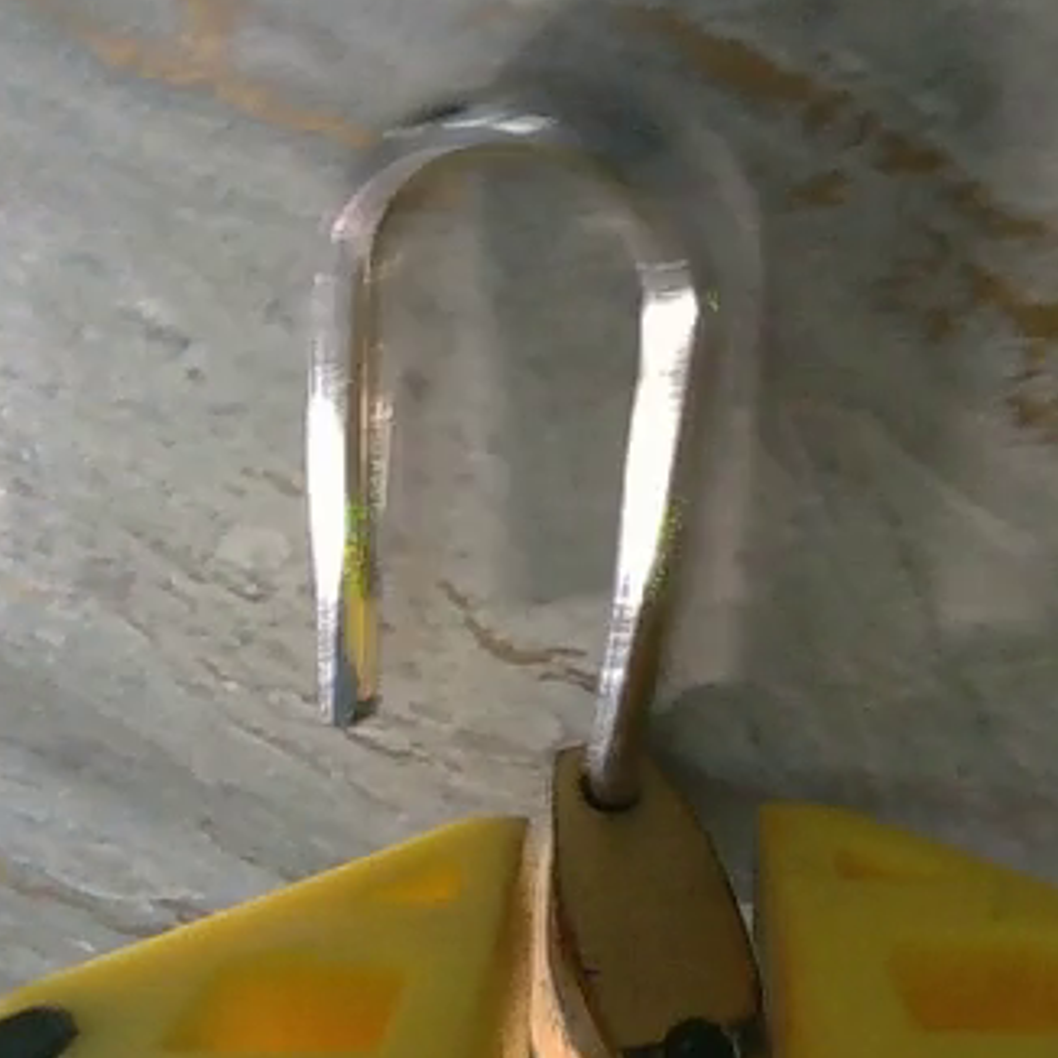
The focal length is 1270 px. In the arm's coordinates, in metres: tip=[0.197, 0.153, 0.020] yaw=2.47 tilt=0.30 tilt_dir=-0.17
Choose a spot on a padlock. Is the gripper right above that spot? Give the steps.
Padlock: at (637, 978)
Spot straight below the gripper: (649, 869)
Gap right in the picture ≈ 0.003 m
Gap up in the picture ≈ 0.005 m (measured in the arm's xy plane; from this camera angle, the point appears below the landing spot)
Picture right, in the arm's axes = (cos(yaw), sin(yaw)) = (cos(2.47), sin(2.47)) = (-0.783, 0.622)
Picture up, in the arm's axes = (-sin(yaw), cos(yaw)) = (-0.622, -0.783)
Move = gap right × picture right + gap up × picture up = 0.003 × (-0.783, 0.622) + 0.005 × (-0.622, -0.783) = (-0.005, -0.002) m
New position = tip + move = (0.197, 0.153) + (-0.005, -0.002) = (0.192, 0.151) m
Length of the move = √((-0.005)² + (-0.002)²) = 0.005 m
Lined up (within 0.02 m)? 0.005 < 0.02, so yes
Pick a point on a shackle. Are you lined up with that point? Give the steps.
Shackle: at (663, 455)
Spot straight below the gripper: (649, 869)
Gap right in the picture ≈ 0.000 m
Gap up in the picture ≈ 0.034 m
Picture right, in the arm's axes = (cos(yaw), sin(yaw)) = (cos(2.47), sin(2.47)) = (-0.783, 0.622)
Picture up, in the arm's axes = (-sin(yaw), cos(yaw)) = (-0.622, -0.783)
Move = gap right × picture right + gap up × picture up = 0.000 × (-0.783, 0.622) + 0.034 × (-0.622, -0.783) = (-0.021, -0.027) m
New position = tip + move = (0.197, 0.153) + (-0.021, -0.027) = (0.176, 0.126) m
Length of the move = √((-0.021)² + (-0.027)²) = 0.034 m
Lined up (within 0.02 m)? 0.034 ≥ 0.02, so no
